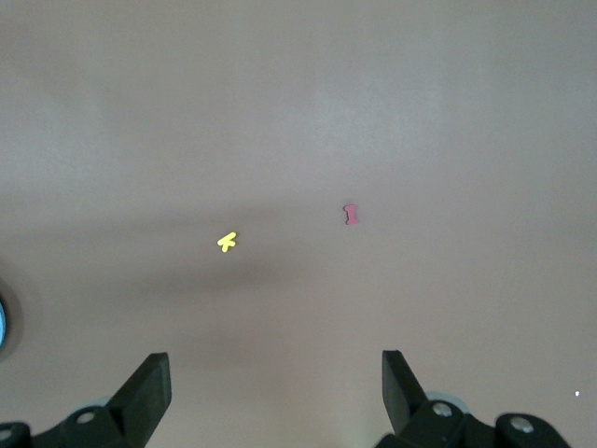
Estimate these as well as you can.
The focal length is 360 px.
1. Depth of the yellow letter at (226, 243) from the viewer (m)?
0.598 metres
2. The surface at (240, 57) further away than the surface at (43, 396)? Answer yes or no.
no
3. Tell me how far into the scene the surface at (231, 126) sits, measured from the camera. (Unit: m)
0.570 metres
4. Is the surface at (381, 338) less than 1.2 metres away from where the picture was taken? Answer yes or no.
yes
